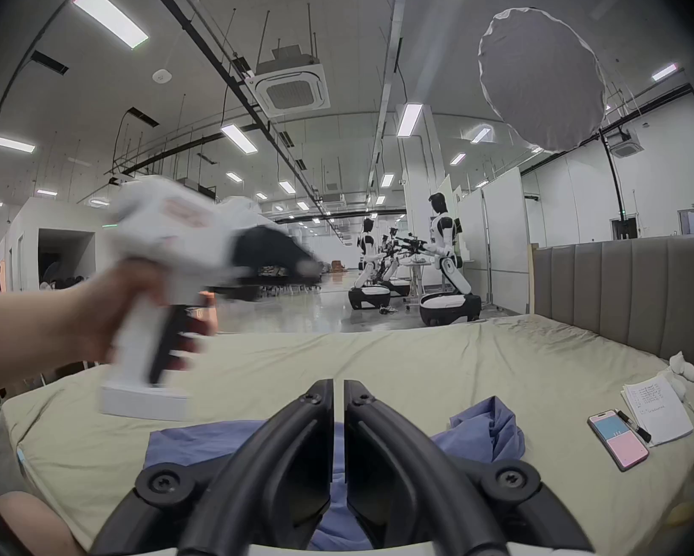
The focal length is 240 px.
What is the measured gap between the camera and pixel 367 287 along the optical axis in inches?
167.06

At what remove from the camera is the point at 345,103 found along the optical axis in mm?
5611

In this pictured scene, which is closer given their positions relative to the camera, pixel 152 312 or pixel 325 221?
pixel 152 312

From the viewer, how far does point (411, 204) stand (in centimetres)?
625.8

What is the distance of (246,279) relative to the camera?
20.9cm

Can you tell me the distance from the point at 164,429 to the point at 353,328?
9.062ft

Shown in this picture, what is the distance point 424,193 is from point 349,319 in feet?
14.475

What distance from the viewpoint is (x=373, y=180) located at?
27.809 feet

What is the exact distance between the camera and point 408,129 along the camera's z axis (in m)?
4.311

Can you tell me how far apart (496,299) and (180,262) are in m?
3.775

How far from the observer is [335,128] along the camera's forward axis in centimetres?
677.4

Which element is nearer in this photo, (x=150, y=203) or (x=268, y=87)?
(x=150, y=203)

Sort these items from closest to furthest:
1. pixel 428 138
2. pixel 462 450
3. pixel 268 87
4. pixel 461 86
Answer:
pixel 462 450
pixel 268 87
pixel 461 86
pixel 428 138

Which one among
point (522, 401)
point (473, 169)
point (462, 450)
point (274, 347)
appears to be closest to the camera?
point (462, 450)

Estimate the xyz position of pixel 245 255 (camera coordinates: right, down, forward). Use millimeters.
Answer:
(-90, -20, 202)

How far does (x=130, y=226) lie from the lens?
0.118 meters

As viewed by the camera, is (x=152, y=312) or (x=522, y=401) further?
(x=522, y=401)

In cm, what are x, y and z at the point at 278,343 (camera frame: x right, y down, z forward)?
(-29.9, 28.6, 100.6)

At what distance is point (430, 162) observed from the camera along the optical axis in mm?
6029

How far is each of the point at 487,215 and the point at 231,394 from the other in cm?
375.1

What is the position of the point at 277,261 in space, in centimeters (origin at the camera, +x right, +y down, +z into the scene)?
(-6.3, -1.5, 21.4)

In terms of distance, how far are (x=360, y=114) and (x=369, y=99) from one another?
81.7 centimetres

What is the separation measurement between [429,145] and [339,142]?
3047 mm
